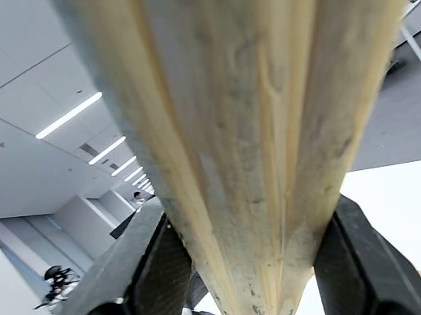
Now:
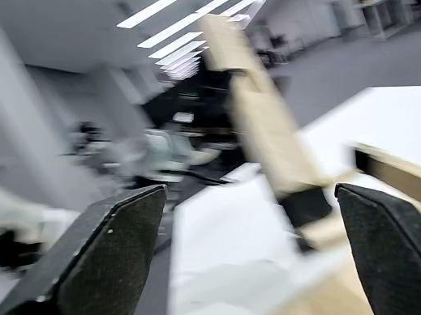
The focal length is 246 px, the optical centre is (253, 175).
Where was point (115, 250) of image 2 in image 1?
on the gripper
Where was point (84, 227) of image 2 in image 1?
on the gripper
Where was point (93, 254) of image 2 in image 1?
on the gripper
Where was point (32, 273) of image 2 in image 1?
on the gripper
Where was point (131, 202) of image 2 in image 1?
on the gripper
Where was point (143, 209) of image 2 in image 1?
on the gripper
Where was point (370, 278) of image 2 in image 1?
on the gripper
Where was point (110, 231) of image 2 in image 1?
on the gripper
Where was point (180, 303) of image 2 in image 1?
out of view
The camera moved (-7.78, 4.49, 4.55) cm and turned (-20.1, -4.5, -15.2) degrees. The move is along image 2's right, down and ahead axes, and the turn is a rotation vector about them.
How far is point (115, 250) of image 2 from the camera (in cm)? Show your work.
Match in image 1: it moves with the camera, so can't triangulate
Depth by eye ~ 6.5 cm
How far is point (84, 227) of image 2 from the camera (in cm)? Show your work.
Match in image 1: it moves with the camera, so can't triangulate
Depth by eye ~ 6.2 cm
